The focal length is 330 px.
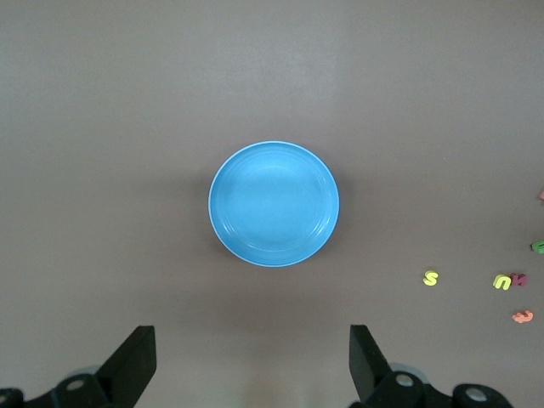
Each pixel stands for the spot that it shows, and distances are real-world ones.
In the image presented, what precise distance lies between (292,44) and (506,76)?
1.034 feet

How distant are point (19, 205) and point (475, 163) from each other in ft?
2.362

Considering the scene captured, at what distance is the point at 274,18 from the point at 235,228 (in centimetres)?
30.9

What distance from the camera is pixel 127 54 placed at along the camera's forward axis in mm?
463

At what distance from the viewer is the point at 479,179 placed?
1.695ft

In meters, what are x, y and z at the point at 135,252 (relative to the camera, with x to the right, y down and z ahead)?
(-0.229, 0.074, 0.541)

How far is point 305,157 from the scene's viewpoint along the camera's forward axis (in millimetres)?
487

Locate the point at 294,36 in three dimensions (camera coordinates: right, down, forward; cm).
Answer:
(2.8, -24.0, 46.0)

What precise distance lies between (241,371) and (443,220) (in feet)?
1.456

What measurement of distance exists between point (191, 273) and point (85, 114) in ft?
0.962

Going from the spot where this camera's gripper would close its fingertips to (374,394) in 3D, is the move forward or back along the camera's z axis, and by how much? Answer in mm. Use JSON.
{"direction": "back", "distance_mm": 66}

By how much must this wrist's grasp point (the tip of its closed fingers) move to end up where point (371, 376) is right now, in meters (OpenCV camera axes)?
(0.044, -0.003, -0.049)

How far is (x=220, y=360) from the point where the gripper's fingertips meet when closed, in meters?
0.493

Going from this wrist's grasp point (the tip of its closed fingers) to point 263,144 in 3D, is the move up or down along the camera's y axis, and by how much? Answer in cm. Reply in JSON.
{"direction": "up", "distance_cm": 15.4}

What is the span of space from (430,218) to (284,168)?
25.2 centimetres

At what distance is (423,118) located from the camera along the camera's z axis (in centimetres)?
49.1

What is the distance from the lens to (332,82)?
47.6 centimetres

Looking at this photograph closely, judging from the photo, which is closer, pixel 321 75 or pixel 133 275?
pixel 321 75

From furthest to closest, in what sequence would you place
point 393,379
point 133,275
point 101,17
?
point 133,275 > point 101,17 > point 393,379

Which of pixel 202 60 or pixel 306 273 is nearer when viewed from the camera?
pixel 202 60

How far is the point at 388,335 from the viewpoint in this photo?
0.589 m

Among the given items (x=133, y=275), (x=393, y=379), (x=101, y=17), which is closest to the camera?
(x=393, y=379)

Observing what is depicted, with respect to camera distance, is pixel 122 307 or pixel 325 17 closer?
pixel 325 17

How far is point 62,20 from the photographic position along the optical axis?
45.1 cm

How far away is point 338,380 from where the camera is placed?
2.010 feet

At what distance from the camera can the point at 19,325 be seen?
22.54 inches

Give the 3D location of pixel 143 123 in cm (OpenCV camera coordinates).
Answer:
(-19.5, -12.5, 48.8)
